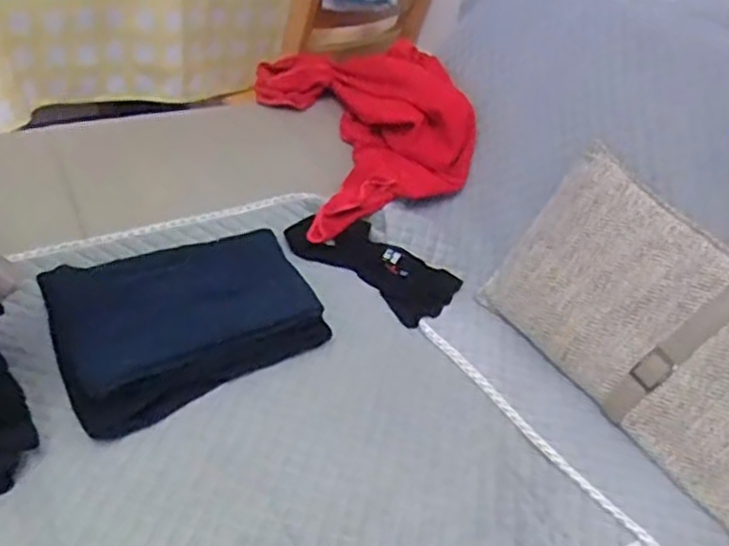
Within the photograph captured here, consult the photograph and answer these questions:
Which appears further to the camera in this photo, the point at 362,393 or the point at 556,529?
the point at 362,393

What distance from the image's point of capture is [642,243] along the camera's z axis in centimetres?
100.2

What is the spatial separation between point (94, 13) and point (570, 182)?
1022 millimetres

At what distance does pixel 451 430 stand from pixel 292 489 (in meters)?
0.228

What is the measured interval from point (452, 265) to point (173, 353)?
20.55 inches

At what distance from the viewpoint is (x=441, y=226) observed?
4.183ft

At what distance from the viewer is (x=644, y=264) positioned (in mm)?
990

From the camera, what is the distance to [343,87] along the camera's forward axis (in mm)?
1394

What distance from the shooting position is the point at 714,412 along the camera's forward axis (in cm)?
90.5

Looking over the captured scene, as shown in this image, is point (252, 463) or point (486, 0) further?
point (486, 0)

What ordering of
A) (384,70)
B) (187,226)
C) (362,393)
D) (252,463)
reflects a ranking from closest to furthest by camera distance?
(252,463) → (362,393) → (187,226) → (384,70)

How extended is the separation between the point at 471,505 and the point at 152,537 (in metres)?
0.357

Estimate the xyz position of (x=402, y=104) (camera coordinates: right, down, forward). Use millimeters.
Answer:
(71, -313, 1317)

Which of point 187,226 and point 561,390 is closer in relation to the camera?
point 561,390

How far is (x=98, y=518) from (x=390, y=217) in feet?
2.304

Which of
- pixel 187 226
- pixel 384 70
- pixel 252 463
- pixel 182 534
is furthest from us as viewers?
pixel 384 70

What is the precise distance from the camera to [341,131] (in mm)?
1402

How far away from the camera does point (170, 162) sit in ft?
4.352

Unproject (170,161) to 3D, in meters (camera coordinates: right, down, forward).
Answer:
(-0.362, -0.209, 1.328)

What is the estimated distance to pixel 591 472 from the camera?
0.911 meters

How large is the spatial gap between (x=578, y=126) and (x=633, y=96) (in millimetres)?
91

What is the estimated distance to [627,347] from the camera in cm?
98.7

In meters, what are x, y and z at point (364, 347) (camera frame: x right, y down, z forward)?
(-0.001, 0.111, 1.056)
